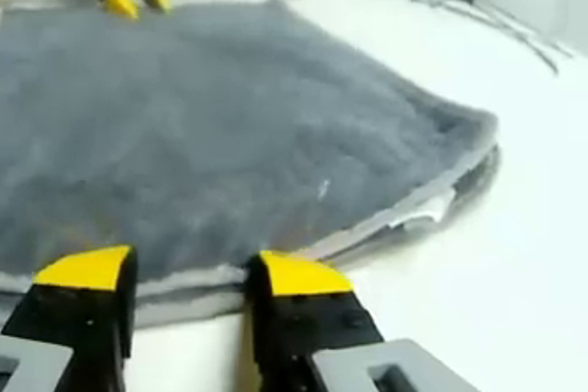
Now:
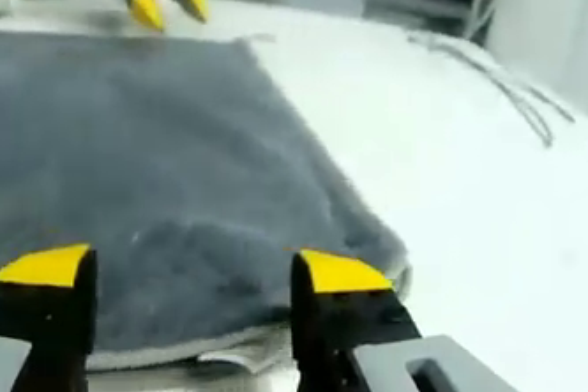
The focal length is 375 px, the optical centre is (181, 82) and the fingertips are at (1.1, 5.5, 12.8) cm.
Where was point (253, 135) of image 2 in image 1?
[326, 64]
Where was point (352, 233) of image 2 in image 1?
[441, 122]
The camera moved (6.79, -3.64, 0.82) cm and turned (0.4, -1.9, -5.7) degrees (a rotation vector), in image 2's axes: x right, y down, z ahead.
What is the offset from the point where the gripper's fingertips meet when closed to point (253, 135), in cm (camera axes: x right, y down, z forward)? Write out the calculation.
In image 1: (326, 64)
Lens distortion: too large to triangulate
Estimated depth ≈ 25.3 cm
Right of the camera = (x − centre x) × depth ÷ focal length = (253 − 181) × 25.3 ÷ 375 = 4.9 cm
Down from the camera = (y − centre y) × depth ÷ focal length = (135 − 82) × 25.3 ÷ 375 = 3.6 cm
Offset = (right, down, depth) − fingertips = (4.9, 3.6, 25.3) − (1.1, 5.5, 12.8) = (3.8, -1.9, 12.5) cm
Between the fingers? no
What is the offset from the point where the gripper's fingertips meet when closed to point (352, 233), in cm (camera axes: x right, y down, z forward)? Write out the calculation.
In image 1: (441, 122)
Lens distortion: too large to triangulate
Estimated depth ≈ 17.0 cm
Right of the camera ≈ 8.9 cm
Down from the camera ≈ 7.9 cm
Offset = (right, down, depth) − fingertips = (8.9, 7.9, 17.0) − (1.1, 5.5, 12.8) = (7.8, 2.4, 4.2) cm
Between the fingers? no
